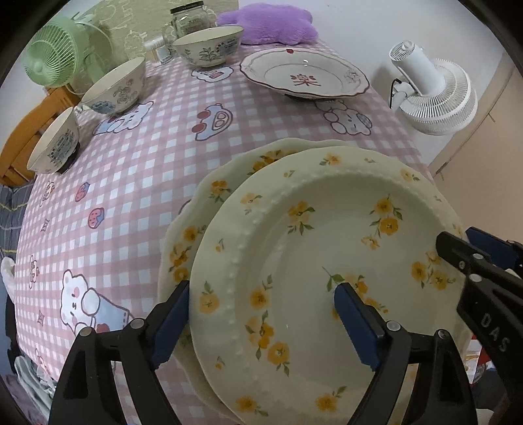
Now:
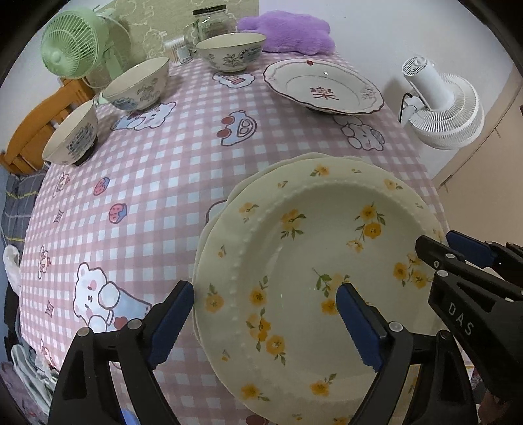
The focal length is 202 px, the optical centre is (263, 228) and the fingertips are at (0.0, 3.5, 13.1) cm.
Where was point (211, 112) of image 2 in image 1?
[187, 108]
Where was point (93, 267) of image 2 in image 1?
[75, 274]
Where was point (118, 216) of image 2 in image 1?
[97, 221]
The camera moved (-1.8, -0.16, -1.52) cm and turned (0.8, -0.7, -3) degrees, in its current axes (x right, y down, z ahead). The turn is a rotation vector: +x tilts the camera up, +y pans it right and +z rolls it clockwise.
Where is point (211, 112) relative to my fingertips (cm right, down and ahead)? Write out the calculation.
In image 1: (187, 108)
Lens distortion: too large to triangulate
Estimated depth ≈ 23.6 cm
Right of the camera ≈ -7.1 cm
Down from the camera ≈ -15.8 cm
From the fingertips = (right, down, depth) - fingertips = (-7.1, -15.8, 23.6) - (0.0, 3.5, 13.1) = (-7.1, -19.3, 10.5) cm
Between the fingers? no
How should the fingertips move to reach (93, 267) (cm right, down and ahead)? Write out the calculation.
In image 1: (75, 274)
Lens distortion: too large to triangulate
Estimated depth ≈ 16.1 cm
Right of the camera ≈ -18.9 cm
Down from the camera ≈ 4.3 cm
From the fingertips = (right, down, depth) - fingertips = (-18.9, 4.3, 16.1) - (0.0, 3.5, 13.1) = (-18.9, 0.8, 3.0) cm
Between the fingers? no
